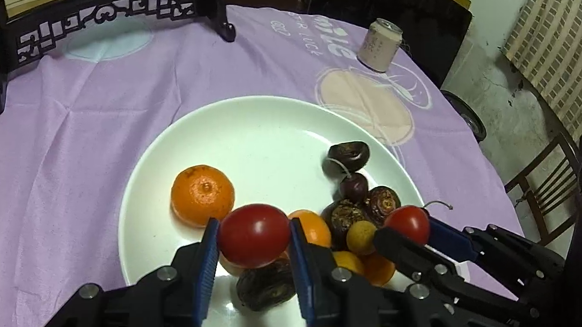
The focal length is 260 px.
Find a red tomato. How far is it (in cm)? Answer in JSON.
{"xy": [253, 234], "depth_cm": 10.2}
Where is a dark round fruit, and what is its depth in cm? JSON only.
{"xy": [353, 188], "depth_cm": 21.1}
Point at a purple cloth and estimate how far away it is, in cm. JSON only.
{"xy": [82, 147], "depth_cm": 21.8}
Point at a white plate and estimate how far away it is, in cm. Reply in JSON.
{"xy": [270, 145], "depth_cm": 24.9}
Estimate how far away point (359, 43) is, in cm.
48.9
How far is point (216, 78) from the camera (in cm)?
32.0
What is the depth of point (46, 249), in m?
0.149
